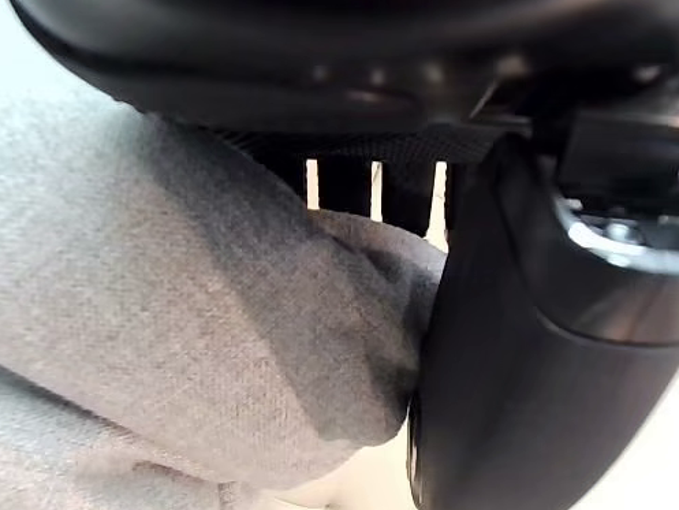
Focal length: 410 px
What distance is the surface at x=133, y=172 from the camera at?
=> 6.4 cm
camera to the grey fabric at x=131, y=283 distance pls
=> 6.1 cm
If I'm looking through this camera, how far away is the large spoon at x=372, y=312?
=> The camera can't see the large spoon from here.
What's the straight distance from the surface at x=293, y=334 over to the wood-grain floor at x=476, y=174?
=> This image doesn't seem to have a wood-grain floor in it.
Compute the depth of the surface at x=377, y=105 in camera coordinates.
=> 5.3 cm
